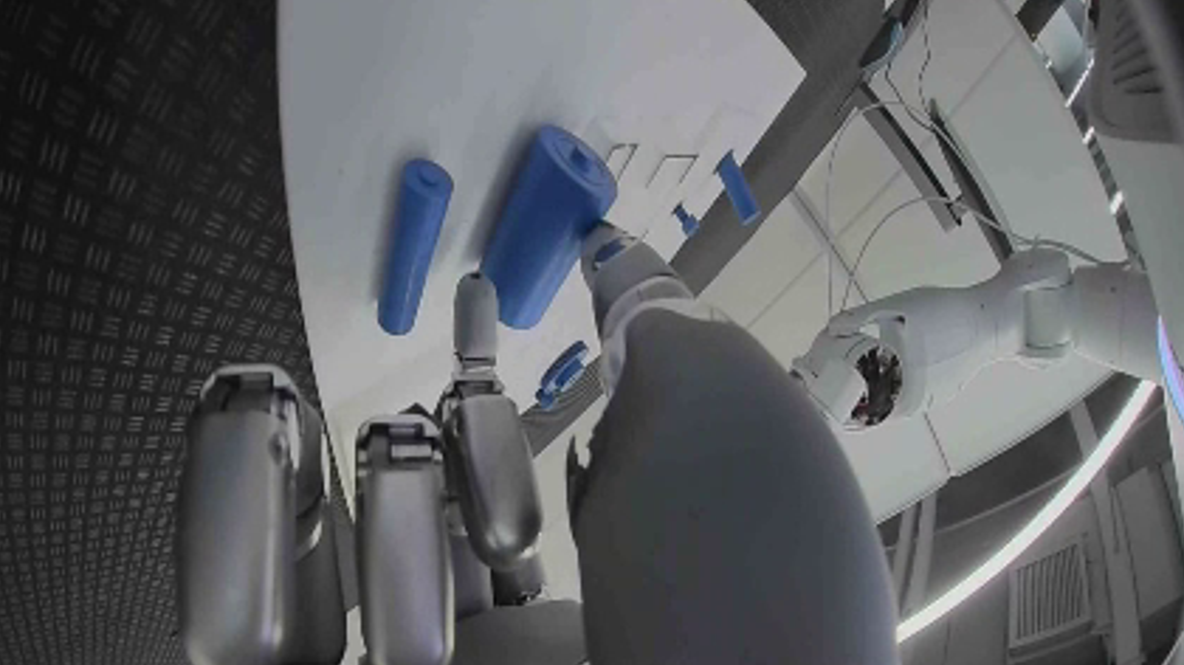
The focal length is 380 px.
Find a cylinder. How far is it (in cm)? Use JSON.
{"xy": [424, 190], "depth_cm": 8.8}
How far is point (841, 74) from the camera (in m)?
0.387
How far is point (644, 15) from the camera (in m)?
0.106
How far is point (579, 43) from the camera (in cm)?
10.0
